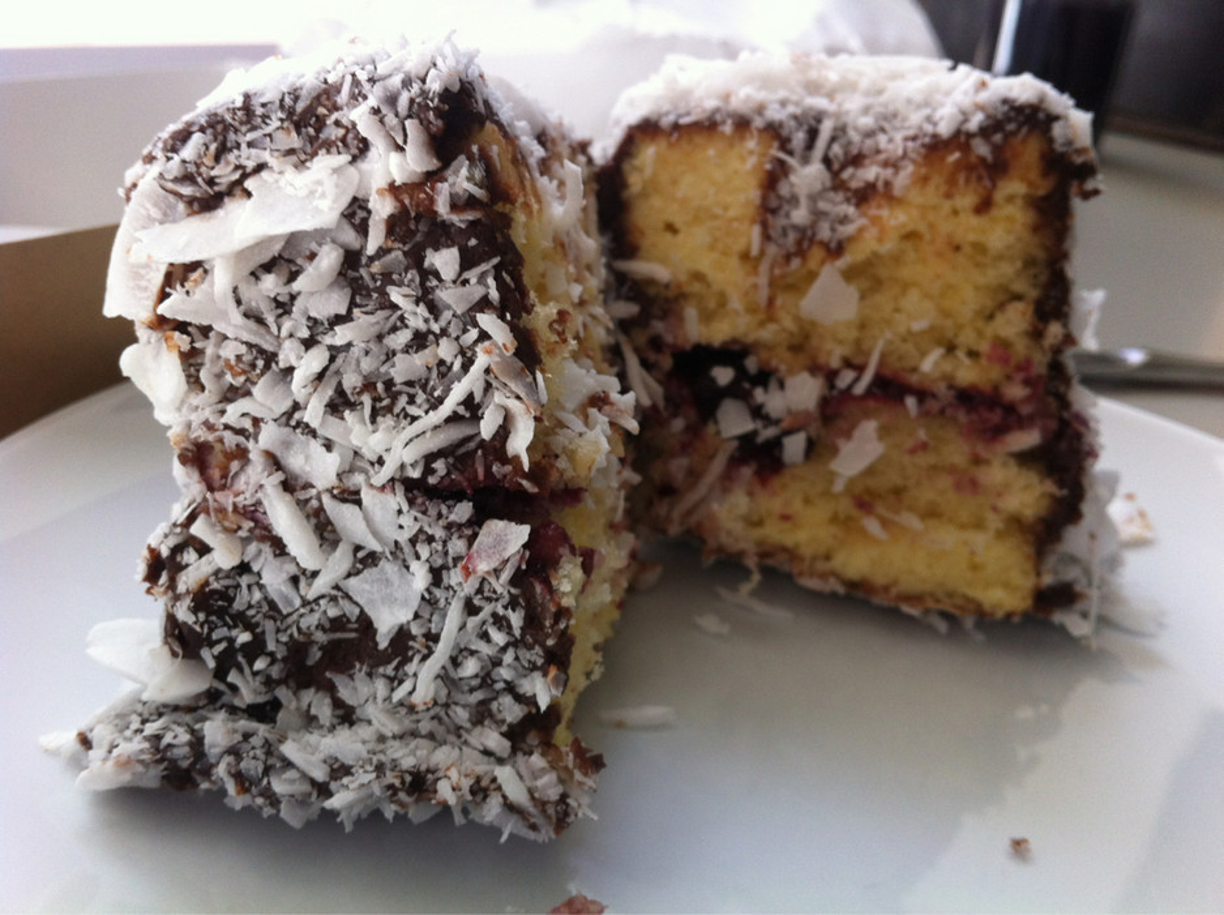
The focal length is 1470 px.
distance from camera to point <692, 278>? Give it in centimetres. Tell me briefly.
Point <692, 278> lies at roughly 16.1 centimetres from the camera.
Could you work out the distance between the cut lamington half at <372, 449> and the white coconut flake at <439, 653>? Give it in centimetres. Answer in a sentence.
The direct distance between the cut lamington half at <372, 449> and the white coconut flake at <439, 653> works out to 1.8 centimetres.
The white coconut flake at <439, 653> is how far from the camera? Give it in centimetres. Answer in a sentence.
The range from the camera to the white coconut flake at <439, 653> is 12.3 centimetres.
Given 21 centimetres, is the cut lamington half at <372, 449> nearer the camera than that? Answer yes or no.
Yes
What's the 3D distance point <692, 278> to point <252, 221>? Give it in centimetres. Answer in a sentence.
Measured in 3D, the distance from point <692, 278> to point <252, 221> is 5.7 centimetres.
What is the distance between the camera and point <253, 688>? Give it in centimetres. Tell me briefly.
Point <253, 688> is at a depth of 12.8 centimetres.
Between point <214, 315> and point <253, 688>, what's the distance? Give it in centimetres. Tell me briefly.
Between point <214, 315> and point <253, 688>, the distance is 3.2 centimetres.
i need the depth for point <214, 315>
Give it in centimetres. Tell me briefly.
The camera sees point <214, 315> at a depth of 12.1 centimetres.
